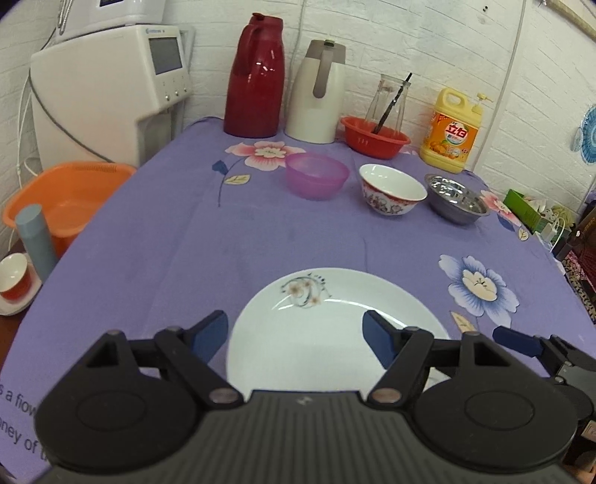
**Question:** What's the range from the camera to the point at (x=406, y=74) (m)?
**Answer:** Depth: 0.647 meters.

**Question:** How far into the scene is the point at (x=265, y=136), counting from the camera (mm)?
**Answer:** That's 616 millimeters.

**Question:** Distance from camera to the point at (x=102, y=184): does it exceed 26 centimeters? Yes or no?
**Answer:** yes

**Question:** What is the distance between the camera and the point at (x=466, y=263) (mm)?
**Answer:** I'd say 371 millimeters.

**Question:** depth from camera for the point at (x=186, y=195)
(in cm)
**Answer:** It's roughly 35.7 centimeters from the lens.

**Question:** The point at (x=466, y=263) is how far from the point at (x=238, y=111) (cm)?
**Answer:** Looks like 55.6 centimeters.

